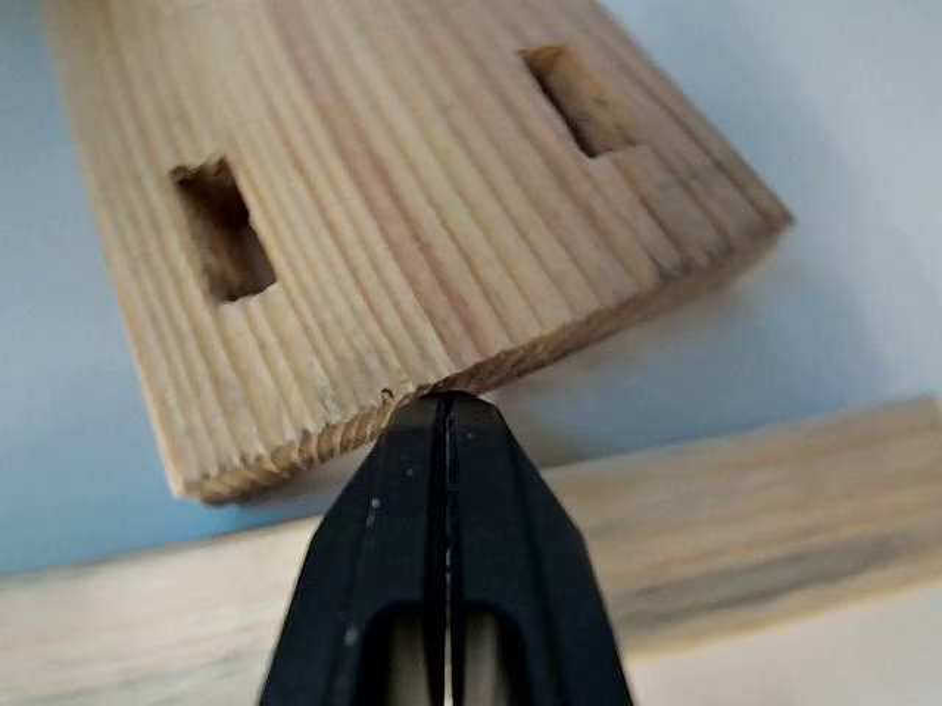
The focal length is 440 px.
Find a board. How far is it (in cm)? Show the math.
Pixel: (368, 205)
Endpoints: (107, 259), (684, 99)
Size in pixels = √((684 - 107)² + (259 - 99)²) = 599 px
True size ≈ 14.4 cm
Distance = focal length × true size / size in pixels = 440 × 14.4 / 599 = 10.6 cm
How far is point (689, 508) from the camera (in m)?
0.085
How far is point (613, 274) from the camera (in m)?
0.095
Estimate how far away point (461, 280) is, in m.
0.095
